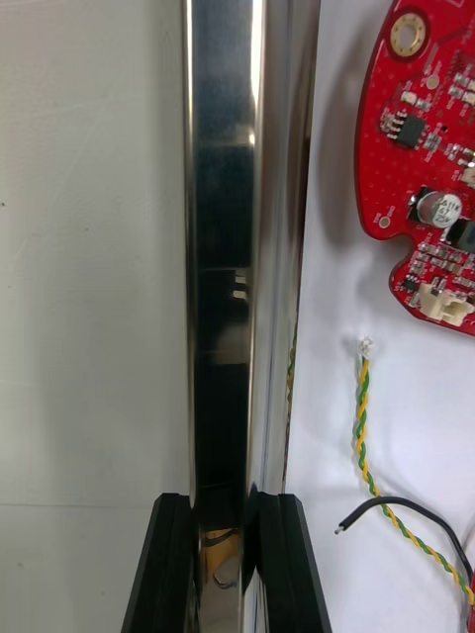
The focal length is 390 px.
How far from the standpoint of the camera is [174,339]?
4.04 inches

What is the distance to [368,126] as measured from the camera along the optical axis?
2.76 inches

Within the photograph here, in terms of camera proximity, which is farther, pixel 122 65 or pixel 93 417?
pixel 93 417

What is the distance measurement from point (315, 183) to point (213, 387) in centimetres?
5.0

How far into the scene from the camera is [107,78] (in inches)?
3.27

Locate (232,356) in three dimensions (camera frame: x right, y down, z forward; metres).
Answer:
(0.001, 0.007, 0.069)

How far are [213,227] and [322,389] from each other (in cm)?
6.0

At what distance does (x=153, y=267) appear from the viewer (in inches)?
3.79

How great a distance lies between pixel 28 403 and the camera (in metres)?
0.110

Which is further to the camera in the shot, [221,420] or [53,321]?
[53,321]

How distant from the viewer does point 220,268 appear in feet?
0.210

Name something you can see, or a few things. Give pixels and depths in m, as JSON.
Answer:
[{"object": "shiny rectangular metal tray", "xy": [223, 247], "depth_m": 0.063}, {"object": "round red circuit board", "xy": [435, 168], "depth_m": 0.074}]

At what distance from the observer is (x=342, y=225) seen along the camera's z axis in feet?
0.295

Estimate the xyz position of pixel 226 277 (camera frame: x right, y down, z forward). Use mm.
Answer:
(0, -6, 65)

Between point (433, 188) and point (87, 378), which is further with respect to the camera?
point (87, 378)

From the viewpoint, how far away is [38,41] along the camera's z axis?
81 millimetres

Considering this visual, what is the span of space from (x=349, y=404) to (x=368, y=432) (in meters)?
0.011

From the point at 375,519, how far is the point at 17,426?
11.1 cm
